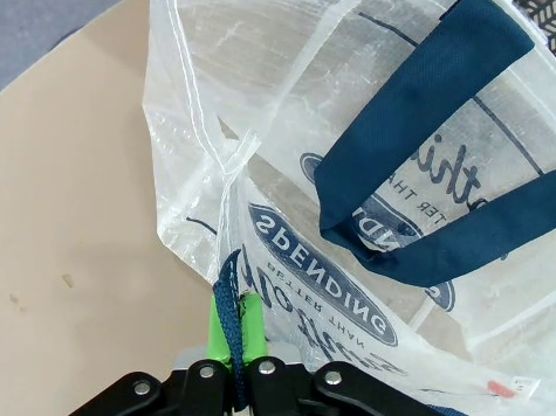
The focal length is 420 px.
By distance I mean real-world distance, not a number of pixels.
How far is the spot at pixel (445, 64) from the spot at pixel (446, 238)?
10.7 cm.

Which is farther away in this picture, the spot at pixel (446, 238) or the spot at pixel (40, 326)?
The spot at pixel (40, 326).

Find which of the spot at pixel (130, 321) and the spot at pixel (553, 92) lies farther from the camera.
The spot at pixel (130, 321).

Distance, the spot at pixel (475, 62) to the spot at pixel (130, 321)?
32.0 cm.

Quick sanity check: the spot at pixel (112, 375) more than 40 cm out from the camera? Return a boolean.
False

